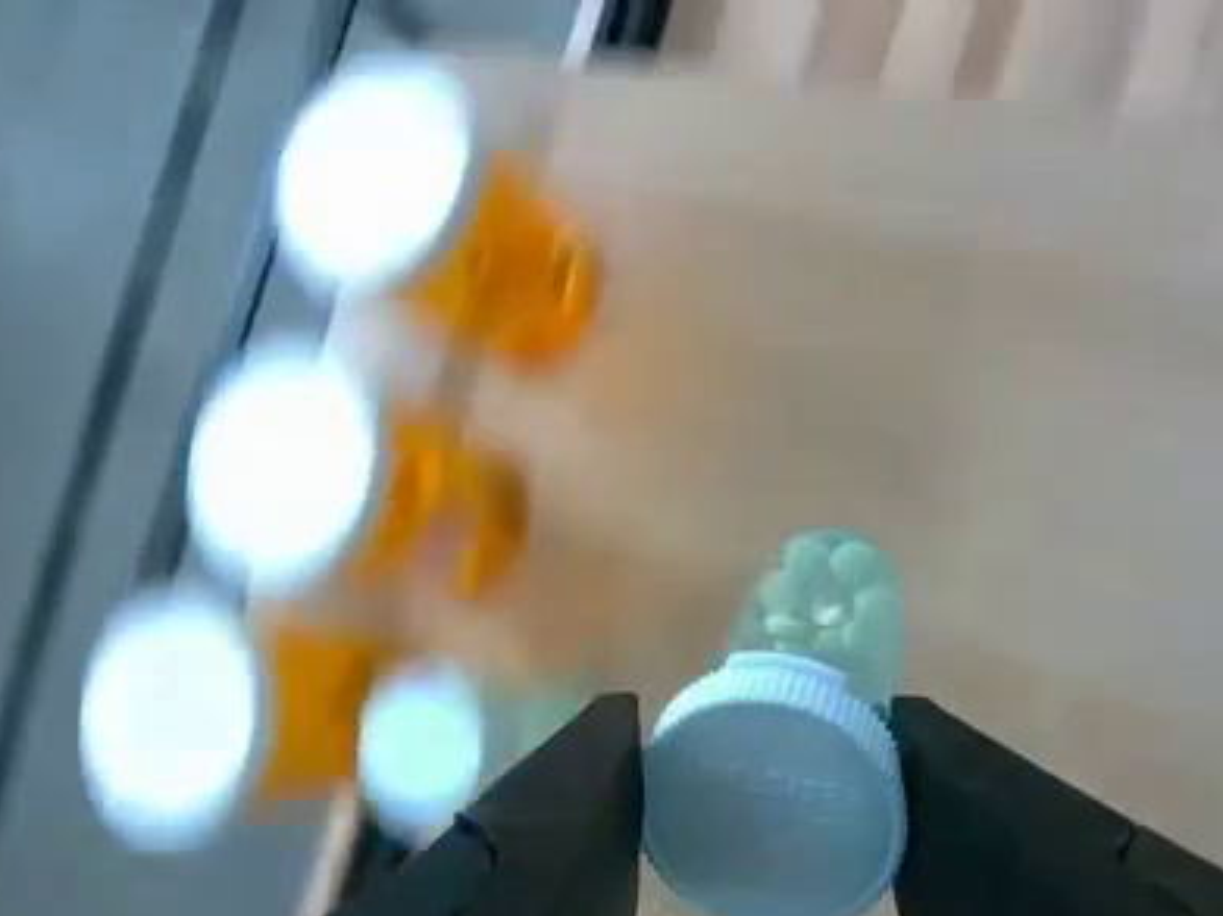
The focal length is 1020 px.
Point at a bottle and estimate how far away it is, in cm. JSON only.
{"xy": [417, 217], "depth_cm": 18.4}
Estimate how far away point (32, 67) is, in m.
1.834
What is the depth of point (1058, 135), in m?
0.209
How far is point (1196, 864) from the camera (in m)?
0.069
